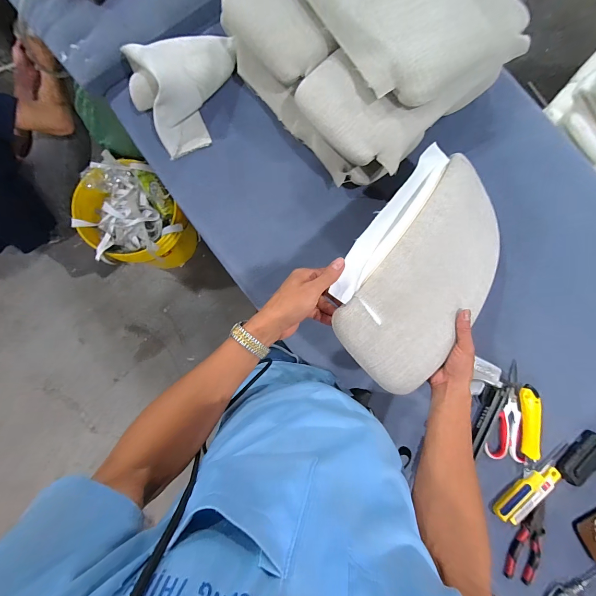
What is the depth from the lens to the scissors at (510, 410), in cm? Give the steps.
Opposite edges: (513, 361), (520, 464)
Real size across the view ≈ 20.5 cm
Size in the image = √((520 - 513)² + (464 - 361)²) = 103 px
Focal length ≈ 300 px
Depth = focal length · real size / size in the image = 300 · 20.5 / 103 = 59.7 cm
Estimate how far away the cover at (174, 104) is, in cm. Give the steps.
Opposite edges: (178, 37), (178, 159)
Real size across the view ≈ 22.9 cm
Size in the image = 159 - 37 = 122 px
Depth = focal length · real size / size in the image = 300 · 22.9 / 122 = 56.3 cm
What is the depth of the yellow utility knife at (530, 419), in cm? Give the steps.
Opposite edges: (530, 386), (531, 461)
Real size across the view ≈ 14.8 cm
Size in the image = √((531 - 530)² + (461 - 386)²) = 75 px
Depth = focal length · real size / size in the image = 300 · 14.8 / 75 = 59.2 cm
